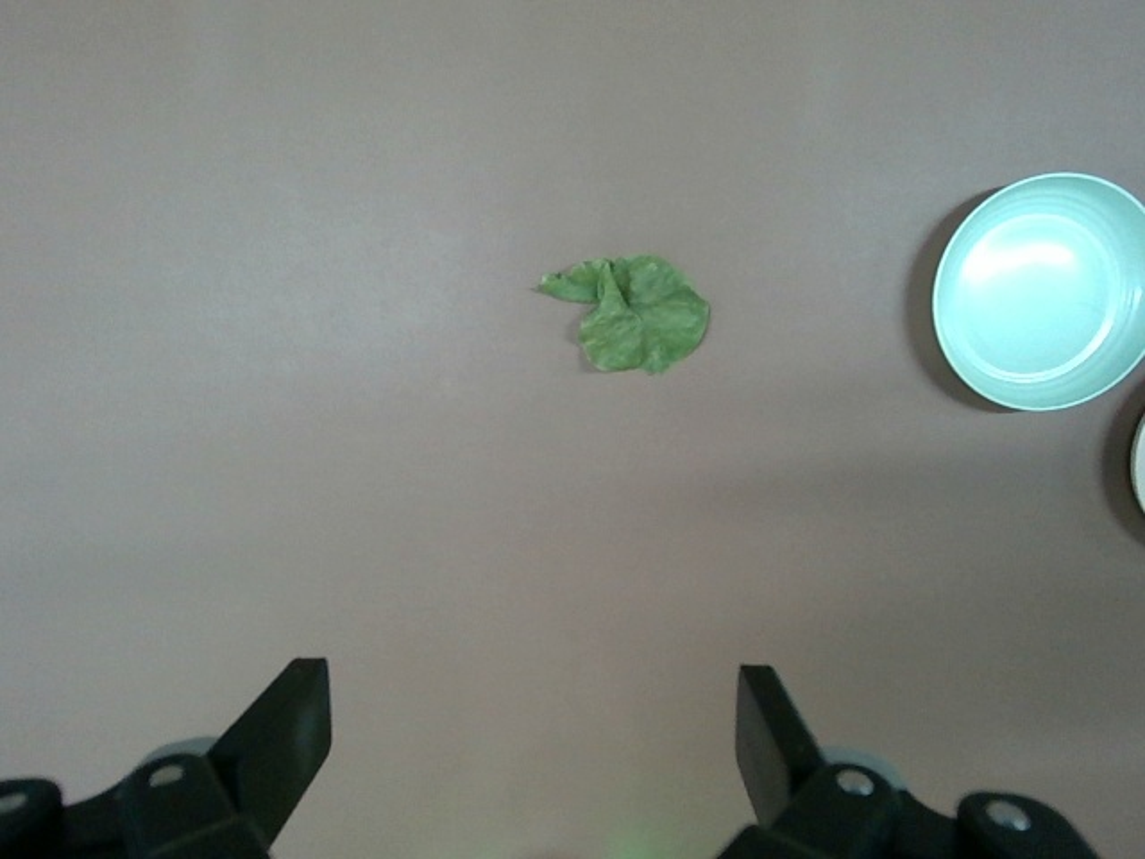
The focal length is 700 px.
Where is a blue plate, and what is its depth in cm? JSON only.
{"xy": [1040, 285], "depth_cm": 60.1}
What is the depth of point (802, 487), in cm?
63.9
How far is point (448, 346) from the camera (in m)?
0.625
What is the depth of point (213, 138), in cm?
59.9
